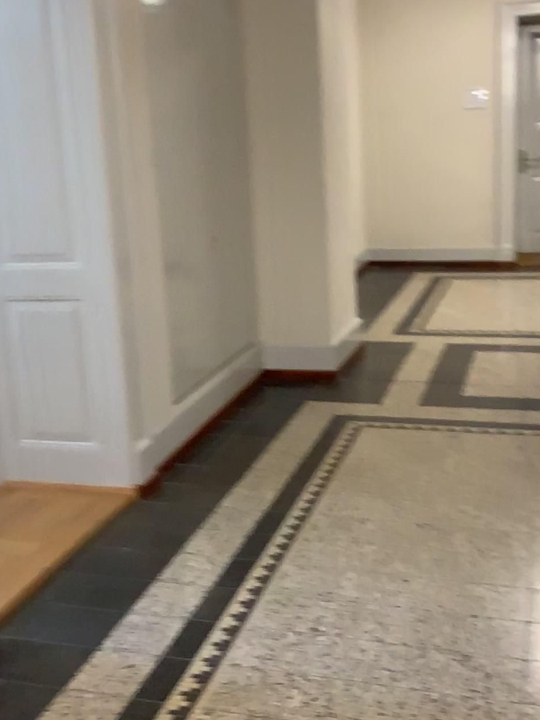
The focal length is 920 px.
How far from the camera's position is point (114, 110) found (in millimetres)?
3533

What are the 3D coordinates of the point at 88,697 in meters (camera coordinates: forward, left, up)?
(2.51, 0.48, -0.90)

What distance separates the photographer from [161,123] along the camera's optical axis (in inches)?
160

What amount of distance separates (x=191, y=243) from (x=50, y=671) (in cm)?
234

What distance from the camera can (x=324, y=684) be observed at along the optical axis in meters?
2.50

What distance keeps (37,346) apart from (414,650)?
6.53ft

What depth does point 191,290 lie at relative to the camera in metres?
4.49

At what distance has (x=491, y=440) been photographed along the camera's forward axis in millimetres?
4204

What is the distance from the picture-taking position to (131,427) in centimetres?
378

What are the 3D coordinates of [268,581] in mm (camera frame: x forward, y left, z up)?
(3065, 3, -728)

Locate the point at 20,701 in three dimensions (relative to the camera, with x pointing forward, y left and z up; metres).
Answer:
(2.51, 0.67, -0.91)

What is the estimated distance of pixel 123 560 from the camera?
3.25 m

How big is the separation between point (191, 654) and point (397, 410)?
2243 millimetres

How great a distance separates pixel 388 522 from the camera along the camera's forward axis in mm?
3454

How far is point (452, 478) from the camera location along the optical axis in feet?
12.5

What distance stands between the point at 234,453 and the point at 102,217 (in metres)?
1.29
